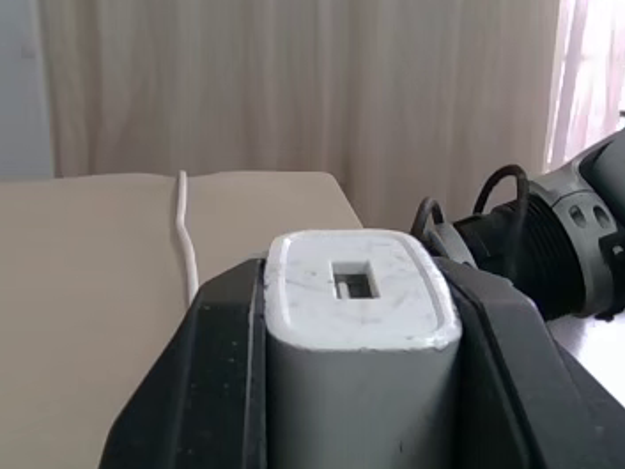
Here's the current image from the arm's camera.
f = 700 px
the small white rounded charger @ (356, 415) to the spot at (317, 209) straight line:
531 millimeters
the spot at (365, 307) to the spot at (489, 292) straight line:
16 millimeters
the spot at (539, 230) to the spot at (530, 181) straight line:
29 millimeters
the spot at (190, 402) to the spot at (312, 59) straight line:
1554 millimeters
the small white rounded charger @ (356, 415) range from camera:
75 millimeters
farther target (the spot at (539, 230), the spot at (312, 59)):
the spot at (312, 59)
distance camera to the spot at (365, 307):
81 millimeters
